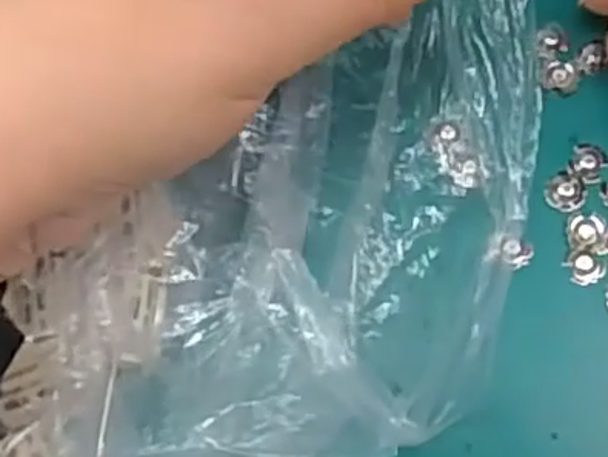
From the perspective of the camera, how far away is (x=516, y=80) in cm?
23.0

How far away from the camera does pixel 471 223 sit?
0.228 meters

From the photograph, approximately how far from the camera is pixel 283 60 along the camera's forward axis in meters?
0.171

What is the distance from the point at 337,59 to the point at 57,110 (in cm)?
10.2

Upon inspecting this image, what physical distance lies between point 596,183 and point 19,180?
0.479 ft

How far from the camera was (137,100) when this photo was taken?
161mm

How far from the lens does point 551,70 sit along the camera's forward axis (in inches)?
9.59

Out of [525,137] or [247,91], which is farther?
[525,137]

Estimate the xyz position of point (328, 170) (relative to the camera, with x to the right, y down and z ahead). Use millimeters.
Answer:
(6, -15, 233)

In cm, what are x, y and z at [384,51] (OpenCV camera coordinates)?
(2.1, -4.7, 24.2)

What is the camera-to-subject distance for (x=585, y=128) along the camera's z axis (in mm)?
241

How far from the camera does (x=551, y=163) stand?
238 millimetres

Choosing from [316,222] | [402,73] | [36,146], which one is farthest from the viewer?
[402,73]

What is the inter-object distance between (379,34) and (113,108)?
0.336 ft

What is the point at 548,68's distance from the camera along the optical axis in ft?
0.800

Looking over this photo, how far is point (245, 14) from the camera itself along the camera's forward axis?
163 mm

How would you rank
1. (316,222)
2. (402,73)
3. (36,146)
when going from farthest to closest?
(402,73) > (316,222) > (36,146)

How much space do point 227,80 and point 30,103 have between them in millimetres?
33

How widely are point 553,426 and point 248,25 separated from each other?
124 millimetres

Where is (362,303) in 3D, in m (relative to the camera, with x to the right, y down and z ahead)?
(0.015, 0.019, 0.232)

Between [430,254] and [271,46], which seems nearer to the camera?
[271,46]
